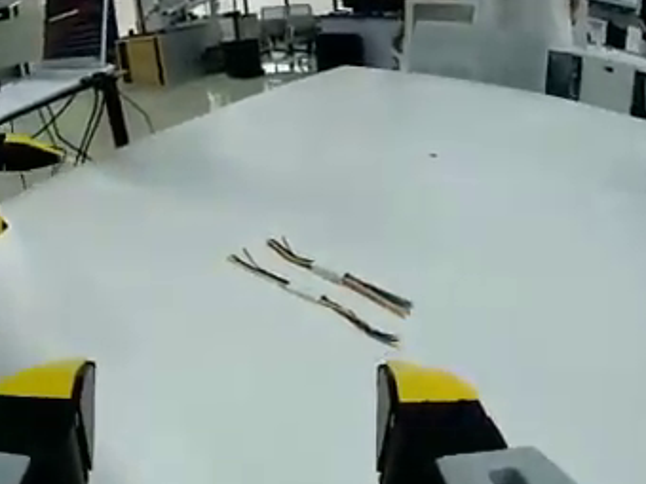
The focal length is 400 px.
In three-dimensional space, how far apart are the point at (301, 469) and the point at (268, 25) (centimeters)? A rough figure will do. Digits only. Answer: 556
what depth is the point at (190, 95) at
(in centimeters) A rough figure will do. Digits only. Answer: 394
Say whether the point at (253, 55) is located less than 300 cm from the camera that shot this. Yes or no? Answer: No.
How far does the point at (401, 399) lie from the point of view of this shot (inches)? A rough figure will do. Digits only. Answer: 4
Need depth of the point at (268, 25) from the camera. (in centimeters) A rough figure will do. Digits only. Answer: 483
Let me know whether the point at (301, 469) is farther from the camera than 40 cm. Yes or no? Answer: No.
